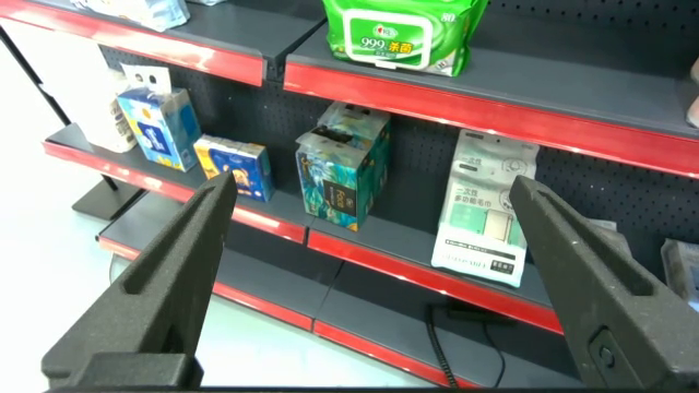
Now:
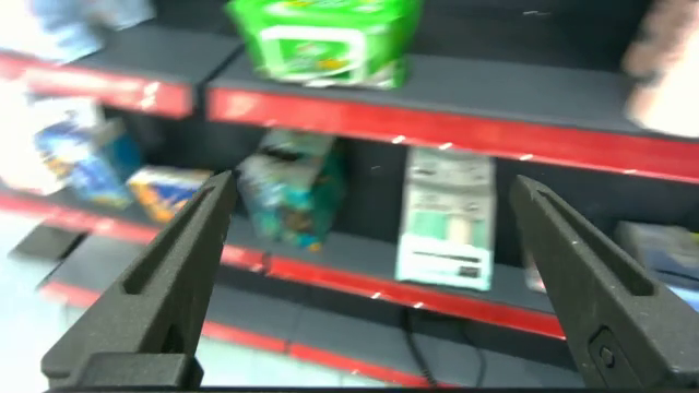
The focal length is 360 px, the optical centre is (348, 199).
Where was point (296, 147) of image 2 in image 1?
[350, 129]
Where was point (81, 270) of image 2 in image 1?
[130, 230]
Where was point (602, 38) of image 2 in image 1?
[665, 47]
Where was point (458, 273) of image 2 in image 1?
[491, 267]
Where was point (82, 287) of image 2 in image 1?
[128, 246]
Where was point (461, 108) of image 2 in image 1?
[518, 99]
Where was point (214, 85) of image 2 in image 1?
[289, 61]
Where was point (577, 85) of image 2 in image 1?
[634, 88]
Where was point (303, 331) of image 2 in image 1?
[329, 310]
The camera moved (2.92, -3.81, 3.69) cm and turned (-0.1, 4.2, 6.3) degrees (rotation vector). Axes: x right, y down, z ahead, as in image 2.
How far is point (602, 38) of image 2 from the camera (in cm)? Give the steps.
Match in image 1: (665, 47)
Lens distortion: small
With the camera's turn undone = (665, 47) rotated by (0.1, -4.2, -6.3) degrees = (604, 24)
Parallax in y = 24 - 38 = -14 px
Pixels from centre = 24 - 199 = -175 px
Depth = (focal length * move down - pixels from centre * move ahead) / parallax = (360 * (-3.81) - (-175) * 3.69) / (-14) = (-1371.6 - (-645.75)) / (-14) = -725.85 / (-14) = 51.8 cm
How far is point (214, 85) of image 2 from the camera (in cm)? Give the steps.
Match in image 1: (289, 61)
Lens distortion: small
With the camera's turn undone = (289, 61) rotated by (0.1, -4.2, -6.3) degrees = (246, 67)
Parallax in x = 246 - 214 = 32 px
Pixels from centre = 246 - 348 = -102 px
Depth = (focal length * move right - pixels from centre * move ahead) / parallax = (360 * 2.92 - (-102) * 3.69) / 32 = (1051.2 - (-376.38)) / 32 = 1427.58 / 32 = 44.6 cm
